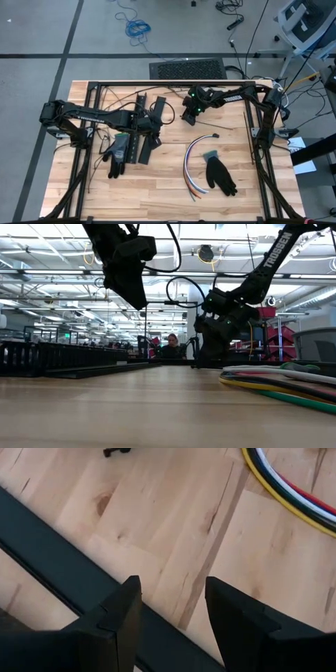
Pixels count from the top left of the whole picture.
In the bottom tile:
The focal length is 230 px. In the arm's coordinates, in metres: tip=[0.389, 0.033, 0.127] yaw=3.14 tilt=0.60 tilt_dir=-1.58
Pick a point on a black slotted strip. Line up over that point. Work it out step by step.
Black slotted strip: pixel (35, 554)
Where the gripper would land: (165, 598)
Offset right in the image ≈ -0.140 m
Offset up in the image ≈ 0.047 m
Image right, in the arm's axes = (cos(yaw), sin(yaw)) = (cos(3.14), sin(3.14)) = (-1.000, 0.002)
Image up, in the arm's axes = (-sin(yaw), cos(yaw)) = (-0.002, -1.000)
Move = offset right · image right + offset up · image up = -0.140 · (-1.000, 0.002) + 0.047 · (-0.002, -1.000) = (0.140, -0.047) m
Goal = tip + move = (0.389, 0.033) + (0.140, -0.047) = (0.529, -0.014) m
Distance to move = √(0.140² + (-0.047)²) = 0.148 m
Lined up before the move (within 0.02 m)? 0.148 ≥ 0.02, so no
